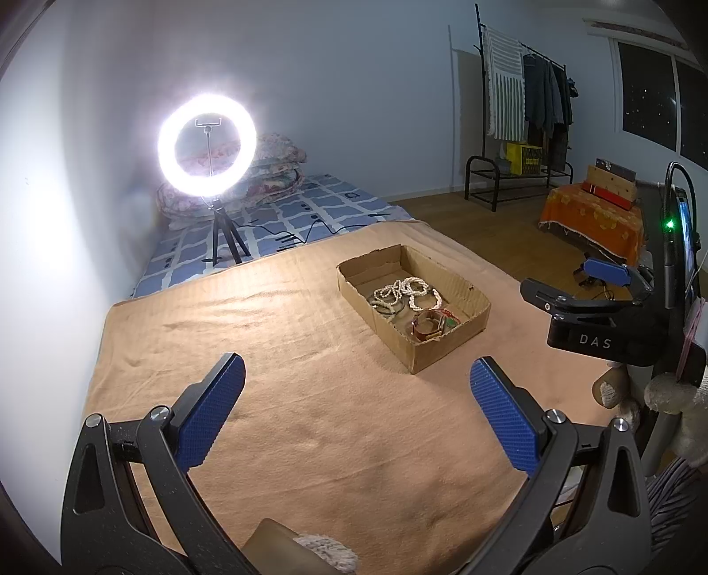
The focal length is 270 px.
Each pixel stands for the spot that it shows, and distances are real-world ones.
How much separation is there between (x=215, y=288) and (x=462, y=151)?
2.297m

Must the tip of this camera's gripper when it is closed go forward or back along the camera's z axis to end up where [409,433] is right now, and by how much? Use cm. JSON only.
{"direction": "forward", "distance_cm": 17.5}

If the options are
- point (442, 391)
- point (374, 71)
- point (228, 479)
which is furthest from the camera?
point (374, 71)

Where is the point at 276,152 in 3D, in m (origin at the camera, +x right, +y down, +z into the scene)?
(-0.350, -0.570, 1.101)

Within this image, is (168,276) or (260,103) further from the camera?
(260,103)

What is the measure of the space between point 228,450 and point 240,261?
52.4 centimetres

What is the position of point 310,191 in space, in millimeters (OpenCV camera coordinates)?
(-226, -457, 1359)

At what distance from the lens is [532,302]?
174 mm

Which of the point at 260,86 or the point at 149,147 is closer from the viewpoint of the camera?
the point at 149,147

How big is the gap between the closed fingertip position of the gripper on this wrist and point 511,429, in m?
0.081

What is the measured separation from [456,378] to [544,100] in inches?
96.23

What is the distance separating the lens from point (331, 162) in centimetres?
174.9

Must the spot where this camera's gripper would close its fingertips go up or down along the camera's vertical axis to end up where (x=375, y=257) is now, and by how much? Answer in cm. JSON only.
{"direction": "up", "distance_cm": 8.3}

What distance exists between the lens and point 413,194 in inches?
84.72

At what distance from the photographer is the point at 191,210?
106.7 centimetres

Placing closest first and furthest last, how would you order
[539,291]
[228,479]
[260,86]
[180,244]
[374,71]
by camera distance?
[539,291], [228,479], [180,244], [260,86], [374,71]

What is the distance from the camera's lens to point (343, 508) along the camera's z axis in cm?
22.8

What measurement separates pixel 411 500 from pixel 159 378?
0.450 meters

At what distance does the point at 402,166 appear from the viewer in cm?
199.3

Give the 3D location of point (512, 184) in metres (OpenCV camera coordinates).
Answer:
(1.551, -0.941, 2.255)

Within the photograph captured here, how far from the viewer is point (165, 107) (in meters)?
1.067

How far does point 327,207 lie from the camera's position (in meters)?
1.093

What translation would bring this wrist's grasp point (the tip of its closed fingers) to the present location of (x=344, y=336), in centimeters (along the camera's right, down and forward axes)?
(-1.8, 6.1, 33.3)

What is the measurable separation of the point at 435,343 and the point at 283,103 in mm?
1659

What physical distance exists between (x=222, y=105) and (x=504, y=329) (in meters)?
0.818

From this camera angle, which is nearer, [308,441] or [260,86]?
[308,441]

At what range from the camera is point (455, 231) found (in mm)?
1597
